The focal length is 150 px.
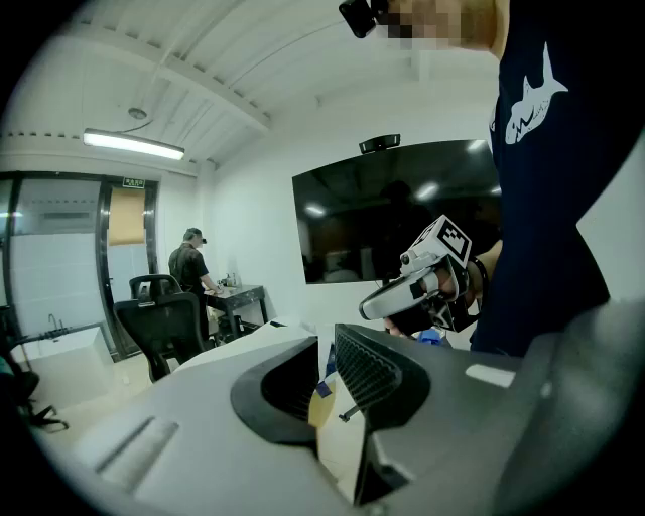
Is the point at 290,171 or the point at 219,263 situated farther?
the point at 219,263

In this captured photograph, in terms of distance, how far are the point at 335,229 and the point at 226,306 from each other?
124.0 centimetres

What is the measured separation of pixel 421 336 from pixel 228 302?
1.55m

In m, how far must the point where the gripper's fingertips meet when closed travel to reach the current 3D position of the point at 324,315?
1.41

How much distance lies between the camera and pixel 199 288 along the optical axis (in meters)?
1.36

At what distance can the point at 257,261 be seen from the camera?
1710 mm

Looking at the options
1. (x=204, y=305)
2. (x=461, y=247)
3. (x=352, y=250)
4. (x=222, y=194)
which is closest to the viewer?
(x=461, y=247)

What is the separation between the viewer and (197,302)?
2.182ft

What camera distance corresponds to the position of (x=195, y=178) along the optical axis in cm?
198.6

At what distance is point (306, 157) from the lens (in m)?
1.37

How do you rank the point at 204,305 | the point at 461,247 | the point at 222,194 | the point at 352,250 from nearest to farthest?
the point at 461,247 → the point at 352,250 → the point at 204,305 → the point at 222,194

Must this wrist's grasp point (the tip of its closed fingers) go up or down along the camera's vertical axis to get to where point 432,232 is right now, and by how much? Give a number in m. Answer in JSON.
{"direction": "up", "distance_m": 0.081}

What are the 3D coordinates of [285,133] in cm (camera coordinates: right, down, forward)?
(-45.2, -137.4, 145.4)

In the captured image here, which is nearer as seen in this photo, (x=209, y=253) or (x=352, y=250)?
(x=352, y=250)

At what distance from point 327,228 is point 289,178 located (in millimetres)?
945

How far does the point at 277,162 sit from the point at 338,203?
1.17m

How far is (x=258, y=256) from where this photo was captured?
169.7cm

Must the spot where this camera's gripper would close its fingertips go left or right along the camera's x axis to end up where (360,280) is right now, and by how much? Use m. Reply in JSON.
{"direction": "right", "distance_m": 0.184}

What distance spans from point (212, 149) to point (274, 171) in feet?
4.45

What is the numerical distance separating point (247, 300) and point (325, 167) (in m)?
1.44

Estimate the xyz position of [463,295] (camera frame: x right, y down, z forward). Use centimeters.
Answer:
(17.4, 5.4, 14.9)

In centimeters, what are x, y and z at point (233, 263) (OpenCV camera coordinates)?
(-127.1, 14.5, 192.0)

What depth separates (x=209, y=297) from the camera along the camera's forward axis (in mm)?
1412

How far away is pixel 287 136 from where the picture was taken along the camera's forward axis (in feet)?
4.75

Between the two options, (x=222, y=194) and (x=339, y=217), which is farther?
(x=222, y=194)

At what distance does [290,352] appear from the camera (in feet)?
0.25

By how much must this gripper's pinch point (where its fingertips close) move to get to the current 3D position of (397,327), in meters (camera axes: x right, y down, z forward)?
(0.088, 0.045, 0.069)
